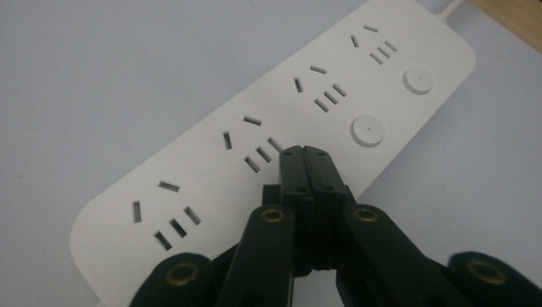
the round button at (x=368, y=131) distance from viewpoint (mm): 119
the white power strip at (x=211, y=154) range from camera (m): 0.11
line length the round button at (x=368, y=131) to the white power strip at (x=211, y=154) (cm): 7
